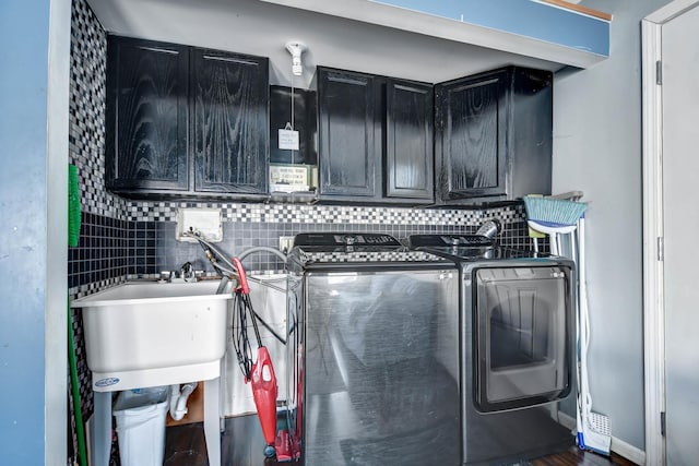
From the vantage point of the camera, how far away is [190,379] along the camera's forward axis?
1365 millimetres

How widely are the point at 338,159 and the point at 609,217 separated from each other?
1637 mm

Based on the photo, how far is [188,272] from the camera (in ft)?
6.57

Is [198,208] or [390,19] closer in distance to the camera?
[390,19]

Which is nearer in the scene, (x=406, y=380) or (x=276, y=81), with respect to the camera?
(x=406, y=380)

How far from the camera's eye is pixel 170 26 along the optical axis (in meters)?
1.64

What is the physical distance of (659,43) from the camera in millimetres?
1542

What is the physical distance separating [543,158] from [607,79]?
0.53 meters

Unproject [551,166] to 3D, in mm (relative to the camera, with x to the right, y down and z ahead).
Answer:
(1379, -456, 2119)

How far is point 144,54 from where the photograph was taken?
1740 millimetres

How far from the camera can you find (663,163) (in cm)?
151

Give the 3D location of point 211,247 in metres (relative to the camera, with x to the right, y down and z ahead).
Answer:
(-0.86, 0.09, 1.92)

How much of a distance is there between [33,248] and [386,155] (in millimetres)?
1862

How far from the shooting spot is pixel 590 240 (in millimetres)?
1834

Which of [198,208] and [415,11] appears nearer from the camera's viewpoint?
[415,11]

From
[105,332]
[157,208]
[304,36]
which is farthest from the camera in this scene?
[157,208]

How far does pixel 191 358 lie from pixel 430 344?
3.43ft

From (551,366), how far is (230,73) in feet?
7.88

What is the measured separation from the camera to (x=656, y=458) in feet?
4.92

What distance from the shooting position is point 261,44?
1.80 meters

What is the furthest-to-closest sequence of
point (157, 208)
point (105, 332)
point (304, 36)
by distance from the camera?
point (157, 208)
point (304, 36)
point (105, 332)

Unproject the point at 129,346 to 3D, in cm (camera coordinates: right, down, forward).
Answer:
(-90, 47, 127)

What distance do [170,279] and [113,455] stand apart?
3.01 feet
